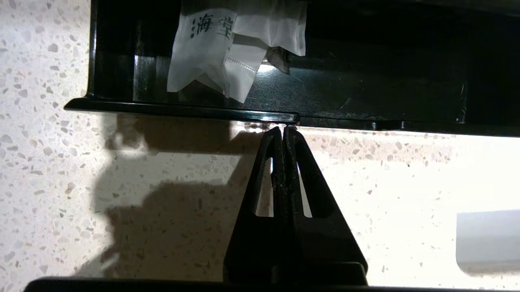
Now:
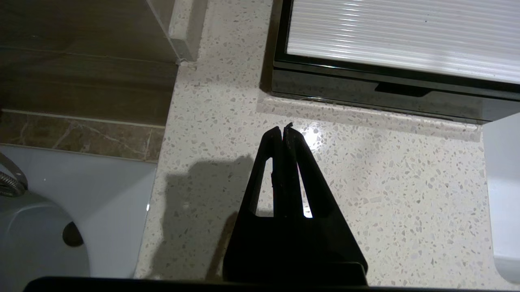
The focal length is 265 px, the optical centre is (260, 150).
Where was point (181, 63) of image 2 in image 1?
out of view
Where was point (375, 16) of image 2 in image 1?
out of view
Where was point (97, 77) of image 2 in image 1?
out of view
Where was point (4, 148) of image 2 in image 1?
out of view
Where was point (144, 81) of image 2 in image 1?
out of view
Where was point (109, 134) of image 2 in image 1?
out of view
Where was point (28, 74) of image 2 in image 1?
out of view
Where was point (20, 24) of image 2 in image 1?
out of view
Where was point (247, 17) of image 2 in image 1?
out of view
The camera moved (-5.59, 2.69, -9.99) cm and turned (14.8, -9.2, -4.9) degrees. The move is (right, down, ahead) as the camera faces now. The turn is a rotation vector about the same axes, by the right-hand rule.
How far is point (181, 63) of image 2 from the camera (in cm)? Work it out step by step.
Match in image 1: out of view, so can't triangulate
Depth by eye ≈ 27.9 cm
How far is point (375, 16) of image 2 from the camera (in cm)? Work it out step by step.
Match in image 1: out of view, so can't triangulate
Depth by eye ≈ 21.6 cm
